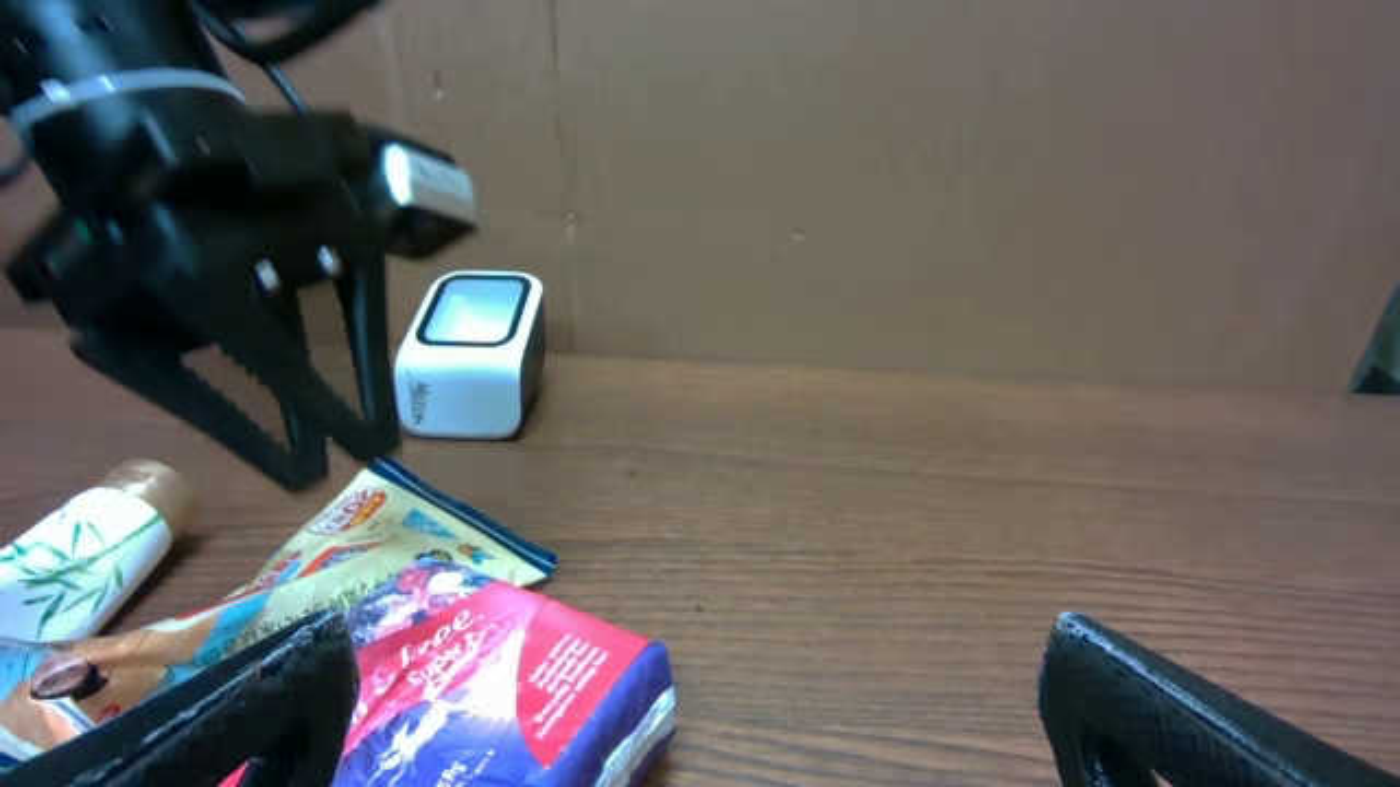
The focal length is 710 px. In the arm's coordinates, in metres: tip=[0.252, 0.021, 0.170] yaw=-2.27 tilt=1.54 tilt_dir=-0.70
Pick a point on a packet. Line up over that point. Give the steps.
Packet: pixel (390, 521)
Where the gripper would land: below the image
Gap right in the image ≈ -0.151 m
Gap up in the image ≈ 0.218 m
Image right, in the arm's axes = (cos(yaw), sin(yaw)) = (cos(-2.27), sin(-2.27)) = (-0.644, -0.765)
Image up, in the arm's axes = (-sin(yaw), cos(yaw)) = (0.765, -0.644)
Move = gap right × image right + gap up × image up = -0.151 × (-0.644, -0.765) + 0.218 × (0.765, -0.644) = (0.264, -0.025) m
Goal = tip + move = (0.252, 0.021) + (0.264, -0.025) = (0.516, -0.004) m
Distance to move = √(0.264² + (-0.025)²) = 0.265 m
Lined up to begin with (within 0.02 m)? 0.265 ≥ 0.02, so no
